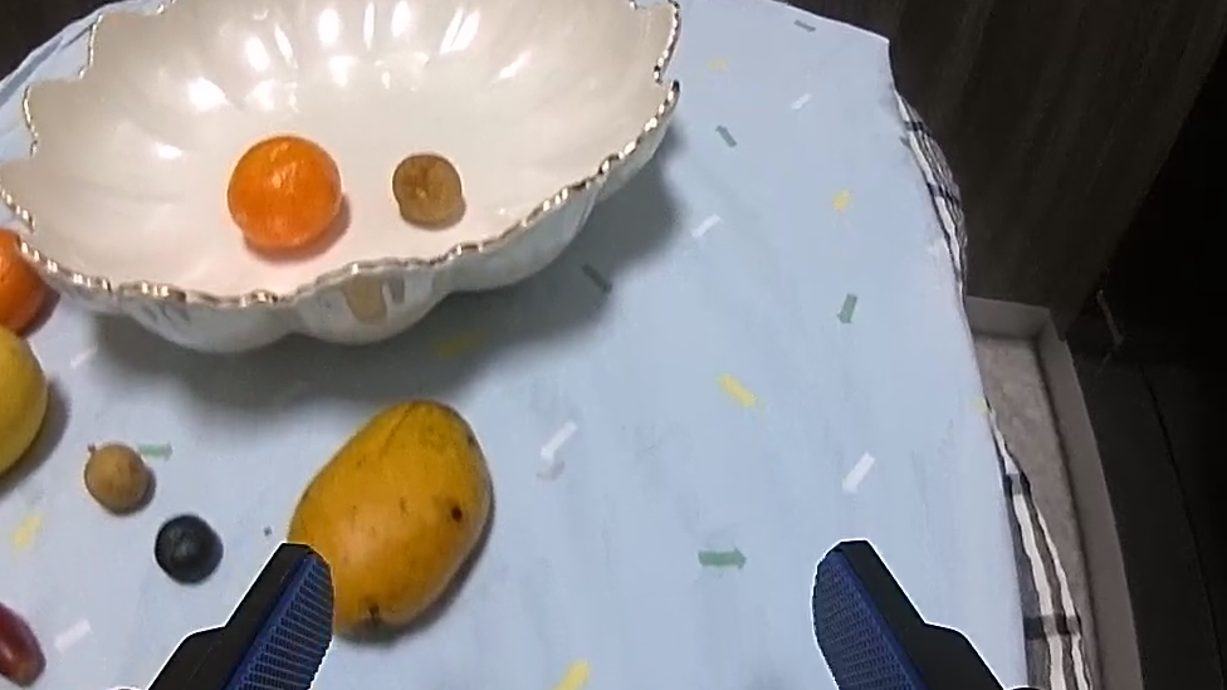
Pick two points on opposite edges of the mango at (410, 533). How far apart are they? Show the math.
Real size ≈ 4.8 cm
Endpoints: (331, 459), (457, 578)
Size in pixels = √((457 − 331)² + (578 − 459)²) = 173 px
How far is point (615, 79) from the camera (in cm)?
31.3
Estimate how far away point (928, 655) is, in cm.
7.6
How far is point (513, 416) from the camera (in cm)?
25.1
